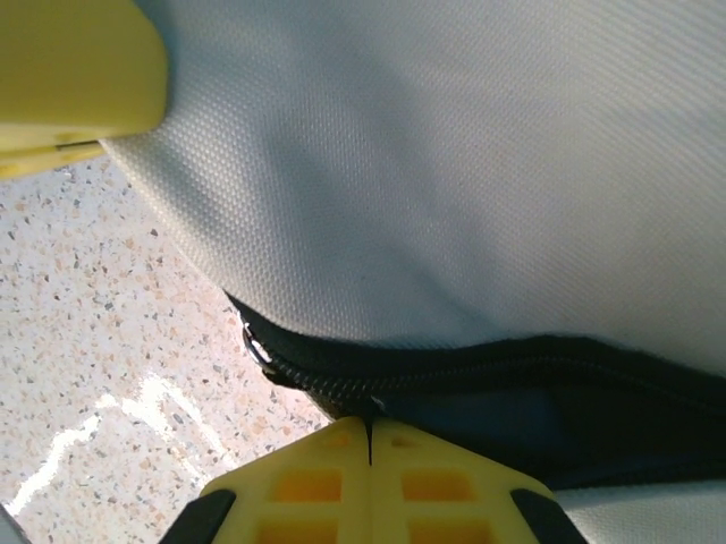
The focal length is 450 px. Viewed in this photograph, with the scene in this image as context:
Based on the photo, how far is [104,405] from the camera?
0.544 ft

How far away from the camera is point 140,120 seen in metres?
0.07

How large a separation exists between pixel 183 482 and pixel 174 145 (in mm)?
132

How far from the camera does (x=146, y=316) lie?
0.15 metres

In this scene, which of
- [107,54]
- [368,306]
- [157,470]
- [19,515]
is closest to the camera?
[107,54]

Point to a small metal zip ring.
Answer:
(255,347)

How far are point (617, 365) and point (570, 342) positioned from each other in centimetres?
1.0

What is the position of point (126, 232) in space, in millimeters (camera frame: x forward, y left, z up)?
(151, 82, 15)

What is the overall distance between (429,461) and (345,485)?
0.01m

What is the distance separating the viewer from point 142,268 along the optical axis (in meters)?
0.15

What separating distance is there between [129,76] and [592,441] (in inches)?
4.20

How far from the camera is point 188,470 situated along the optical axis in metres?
0.16

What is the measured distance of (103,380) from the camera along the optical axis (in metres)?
0.16

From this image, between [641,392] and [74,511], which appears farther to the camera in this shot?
[74,511]

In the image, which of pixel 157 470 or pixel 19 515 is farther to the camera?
pixel 19 515

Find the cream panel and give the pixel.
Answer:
[454, 170]

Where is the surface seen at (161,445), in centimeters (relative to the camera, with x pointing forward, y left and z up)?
(16.0, 7.4, -6.1)

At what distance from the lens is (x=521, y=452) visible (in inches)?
3.64

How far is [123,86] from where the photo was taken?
0.204 ft
